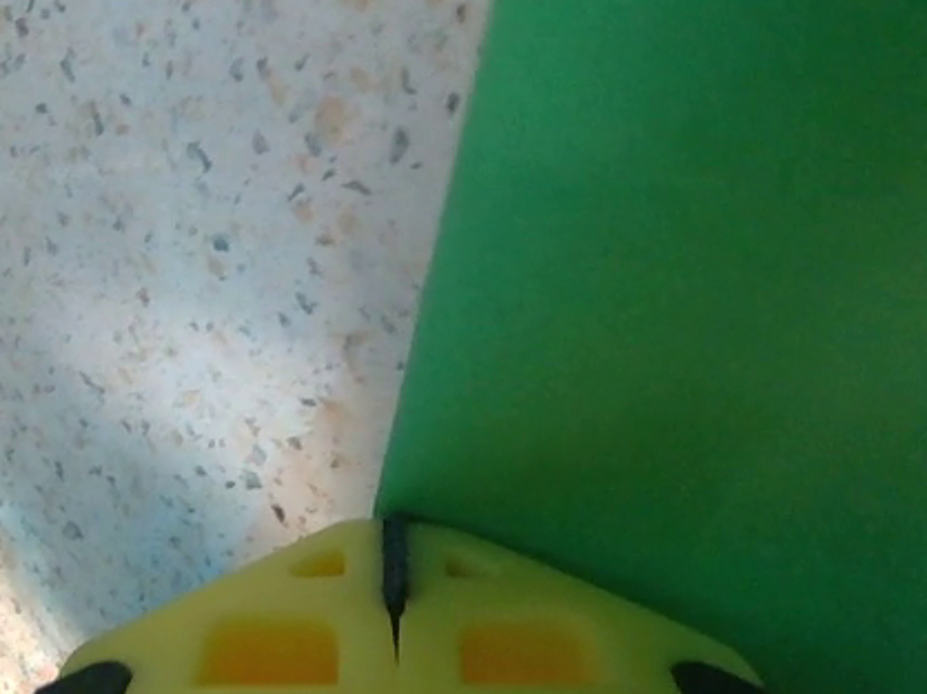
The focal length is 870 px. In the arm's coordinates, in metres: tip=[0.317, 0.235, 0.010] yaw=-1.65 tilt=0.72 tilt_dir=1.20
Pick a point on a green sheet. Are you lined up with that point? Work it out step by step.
Green sheet: pixel (750, 364)
Going straight down, the gripper lands at: (410, 561)
Error right in the picture ≈ 0.034 m
Error up in the picture ≈ 0.033 m
Picture right, in the arm's axes = (cos(yaw), sin(yaw)) = (cos(-1.65), sin(-1.65)) = (-0.079, -0.997)
Picture up, in the arm's axes = (-sin(yaw), cos(yaw)) = (0.997, -0.079)
Move = error right · picture right + error up · picture up = 0.034 · (-0.079, -0.997) + 0.033 · (0.997, -0.079) = (0.030, -0.037) m
Goal = tip + move = (0.317, 0.235) + (0.030, -0.037) = (0.347, 0.198) m
Length of the move = √(0.030² + (-0.037)²) = 0.048 m
Lined up (within 0.02 m)? 0.048 ≥ 0.02, so no
